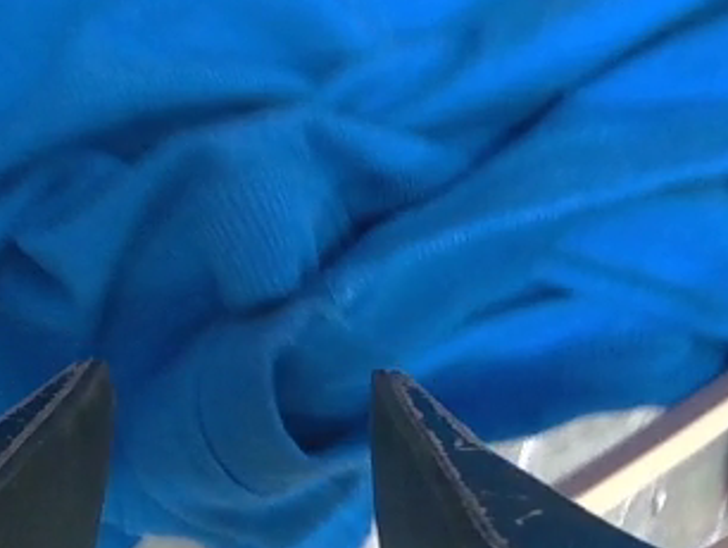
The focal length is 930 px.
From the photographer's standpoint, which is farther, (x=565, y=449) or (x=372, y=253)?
(x=565, y=449)

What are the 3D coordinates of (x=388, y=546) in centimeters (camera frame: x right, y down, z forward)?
(0.3, 3.6, 12.5)

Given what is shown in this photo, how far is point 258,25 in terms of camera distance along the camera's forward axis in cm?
20.6

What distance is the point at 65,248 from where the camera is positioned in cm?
16.7

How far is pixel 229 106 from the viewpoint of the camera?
199mm

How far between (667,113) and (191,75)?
0.118 m

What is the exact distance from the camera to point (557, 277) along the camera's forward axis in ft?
0.748

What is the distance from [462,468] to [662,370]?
16.7 cm

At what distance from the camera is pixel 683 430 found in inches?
9.57

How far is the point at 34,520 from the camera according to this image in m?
0.098

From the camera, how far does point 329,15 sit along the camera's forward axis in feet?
0.699

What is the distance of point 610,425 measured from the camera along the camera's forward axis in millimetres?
347

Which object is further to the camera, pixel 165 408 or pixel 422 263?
pixel 422 263

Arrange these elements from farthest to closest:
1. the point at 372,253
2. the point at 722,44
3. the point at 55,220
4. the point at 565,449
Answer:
1. the point at 565,449
2. the point at 722,44
3. the point at 372,253
4. the point at 55,220

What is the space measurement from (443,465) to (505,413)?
13.7cm

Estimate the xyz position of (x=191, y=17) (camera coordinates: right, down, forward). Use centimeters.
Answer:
(-3.7, -5.5, 19.8)

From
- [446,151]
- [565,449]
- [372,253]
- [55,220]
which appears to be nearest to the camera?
[55,220]

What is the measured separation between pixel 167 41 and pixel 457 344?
9.5cm

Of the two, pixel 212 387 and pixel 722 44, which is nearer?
pixel 212 387

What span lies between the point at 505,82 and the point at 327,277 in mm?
75

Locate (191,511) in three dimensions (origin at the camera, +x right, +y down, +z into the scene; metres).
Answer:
(-0.035, 0.048, 0.186)

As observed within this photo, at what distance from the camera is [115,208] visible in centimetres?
16.9

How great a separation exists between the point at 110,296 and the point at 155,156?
0.091 feet
